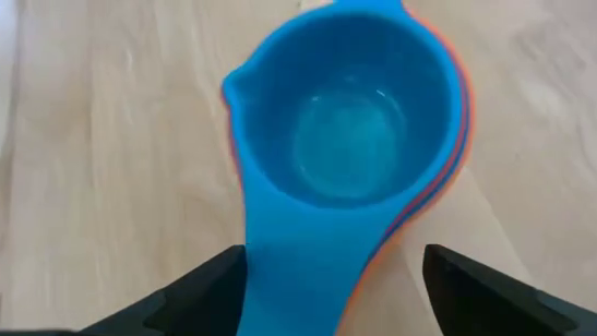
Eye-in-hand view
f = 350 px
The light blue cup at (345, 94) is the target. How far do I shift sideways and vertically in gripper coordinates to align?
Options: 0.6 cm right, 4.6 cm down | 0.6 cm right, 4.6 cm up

0.6 cm right, 4.6 cm up

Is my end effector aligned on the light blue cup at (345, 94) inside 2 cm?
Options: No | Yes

No

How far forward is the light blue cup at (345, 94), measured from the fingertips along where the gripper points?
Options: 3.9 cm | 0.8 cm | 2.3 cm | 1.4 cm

3.9 cm

